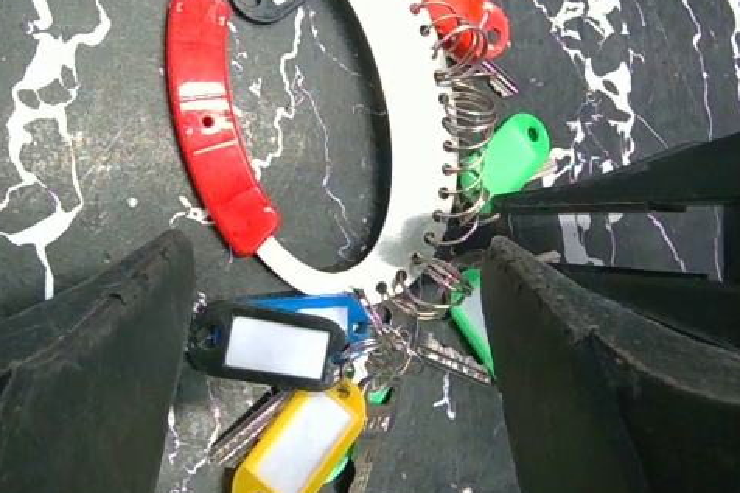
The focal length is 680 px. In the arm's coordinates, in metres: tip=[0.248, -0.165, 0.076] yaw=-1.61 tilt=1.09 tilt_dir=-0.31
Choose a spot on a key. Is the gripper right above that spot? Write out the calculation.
Key: at (240, 436)
Where the gripper would land: (247, 255)
Gap right in the picture ≈ 0.001 m
Gap up in the picture ≈ -0.053 m
Picture right, in the arm's axes = (cos(yaw), sin(yaw)) = (cos(-1.61), sin(-1.61)) = (-0.039, -0.999)
Picture up, in the arm's axes = (-sin(yaw), cos(yaw)) = (0.999, -0.039)
Move = gap right × picture right + gap up × picture up = 0.001 × (-0.039, -0.999) + (-0.053) × (0.999, -0.039) = (-0.053, 0.001) m
Target = tip + move = (0.248, -0.165) + (-0.053, 0.001) = (0.195, -0.164) m
Distance to move = √((-0.053)² + 0.001²) = 0.053 m
Lined up (within 0.02 m)? 0.053 ≥ 0.02, so no
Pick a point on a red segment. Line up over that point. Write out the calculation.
Red segment: at (235, 201)
Where the gripper would land: (247, 255)
Gap right in the picture ≈ -0.005 m
Gap up in the picture ≈ 0.016 m
Picture right, in the arm's axes = (cos(yaw), sin(yaw)) = (cos(-1.61), sin(-1.61)) = (-0.039, -0.999)
Picture up, in the arm's axes = (-sin(yaw), cos(yaw)) = (0.999, -0.039)
Move = gap right × picture right + gap up × picture up = -0.005 × (-0.039, -0.999) + 0.016 × (0.999, -0.039) = (0.016, 0.004) m
Target = tip + move = (0.248, -0.165) + (0.016, 0.004) = (0.264, -0.161) m
Distance to move = √(0.016² + 0.004²) = 0.016 m
Lined up before moving (within 0.02 m)? 0.016 < 0.02, so yes
